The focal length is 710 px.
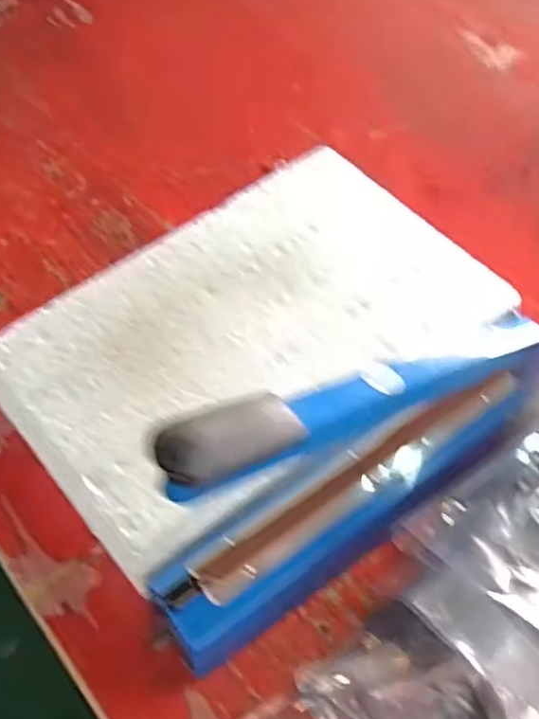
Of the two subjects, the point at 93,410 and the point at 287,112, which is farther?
the point at 287,112

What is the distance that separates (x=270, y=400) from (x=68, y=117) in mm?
616

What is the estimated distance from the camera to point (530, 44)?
3.175 feet

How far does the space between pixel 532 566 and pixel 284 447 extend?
0.217m

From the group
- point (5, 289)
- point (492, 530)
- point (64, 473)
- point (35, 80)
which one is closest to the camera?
point (492, 530)

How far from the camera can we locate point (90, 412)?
60.0 centimetres

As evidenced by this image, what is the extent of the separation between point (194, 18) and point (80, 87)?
19.0cm

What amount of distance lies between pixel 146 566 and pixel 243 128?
555 millimetres

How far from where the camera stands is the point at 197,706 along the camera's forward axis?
512mm

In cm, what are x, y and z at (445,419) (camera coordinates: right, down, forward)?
(14.4, 5.2, 56.8)

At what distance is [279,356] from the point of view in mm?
637

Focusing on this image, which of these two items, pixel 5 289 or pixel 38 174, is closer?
pixel 5 289

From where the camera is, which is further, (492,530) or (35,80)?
(35,80)

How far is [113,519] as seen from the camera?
1.811 ft

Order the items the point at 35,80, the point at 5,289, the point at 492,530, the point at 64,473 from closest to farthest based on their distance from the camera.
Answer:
the point at 492,530 → the point at 64,473 → the point at 5,289 → the point at 35,80

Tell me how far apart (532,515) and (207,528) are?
0.248 m

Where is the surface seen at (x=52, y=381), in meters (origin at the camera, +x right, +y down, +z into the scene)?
(-0.183, 0.025, 0.624)

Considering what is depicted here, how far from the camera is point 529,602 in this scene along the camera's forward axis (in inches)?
18.26

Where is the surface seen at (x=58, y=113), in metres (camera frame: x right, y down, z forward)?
(-0.244, -0.276, 0.915)

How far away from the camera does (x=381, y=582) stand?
1.824ft

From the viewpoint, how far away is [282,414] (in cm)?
41.7

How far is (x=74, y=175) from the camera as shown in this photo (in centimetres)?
85.4

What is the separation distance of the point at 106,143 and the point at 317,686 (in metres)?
0.656
